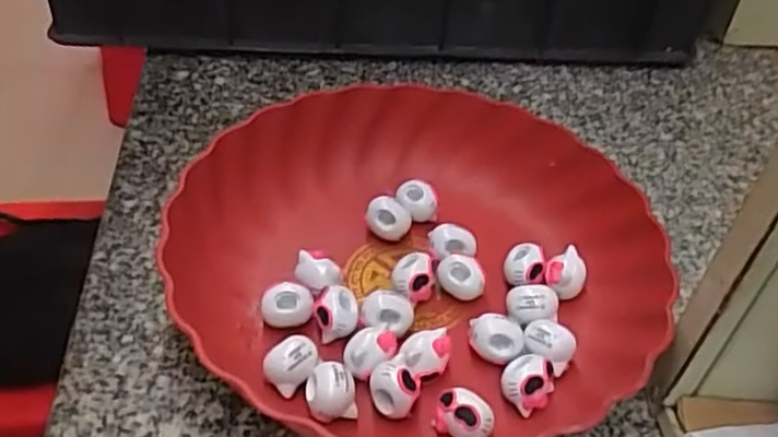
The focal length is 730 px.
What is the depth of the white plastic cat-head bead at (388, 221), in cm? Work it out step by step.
Edges: (369, 202), (404, 235)
Physical size ≈ 2.7 cm
Apparent size = √((404 - 369)² + (235 - 202)²) = 48 px
Distance = focal length · physical size / apparent size = 730 · 2.7 / 48 = 41.1 cm
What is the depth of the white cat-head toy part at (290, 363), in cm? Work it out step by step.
Edges: (309, 338), (271, 384)
Physical size ≈ 2.7 cm
Apparent size = √((309 - 271)² + (384 - 338)²) = 60 px
Distance = focal length · physical size / apparent size = 730 · 2.7 / 60 = 32.9 cm
